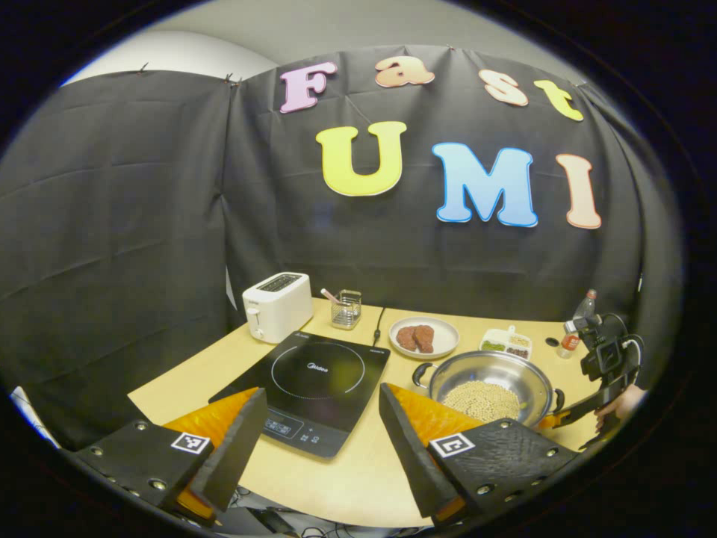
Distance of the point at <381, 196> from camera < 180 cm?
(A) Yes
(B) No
(A) Yes
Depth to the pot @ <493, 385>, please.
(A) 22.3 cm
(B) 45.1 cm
(B) 45.1 cm
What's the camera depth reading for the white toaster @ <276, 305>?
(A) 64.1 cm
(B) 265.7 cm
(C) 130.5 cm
(A) 64.1 cm
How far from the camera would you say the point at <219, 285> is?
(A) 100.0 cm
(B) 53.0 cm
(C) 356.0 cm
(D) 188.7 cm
(A) 100.0 cm
